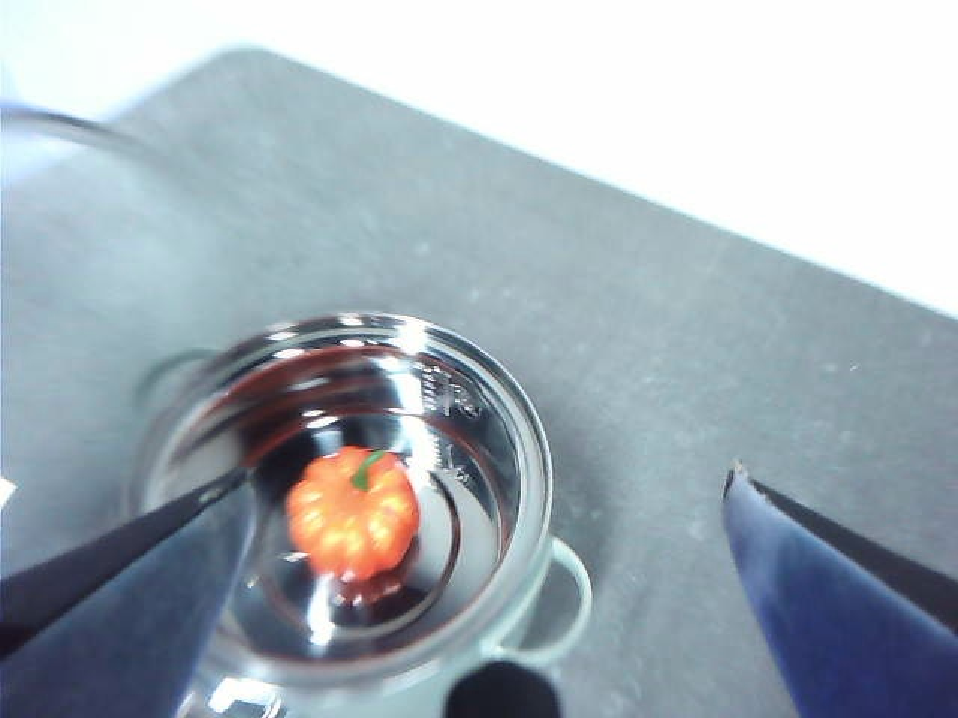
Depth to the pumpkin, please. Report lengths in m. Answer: 0.399 m
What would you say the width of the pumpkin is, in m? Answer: 0.077 m
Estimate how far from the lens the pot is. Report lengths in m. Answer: 0.439 m
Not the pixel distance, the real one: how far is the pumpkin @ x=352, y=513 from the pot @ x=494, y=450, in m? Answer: 0.098 m
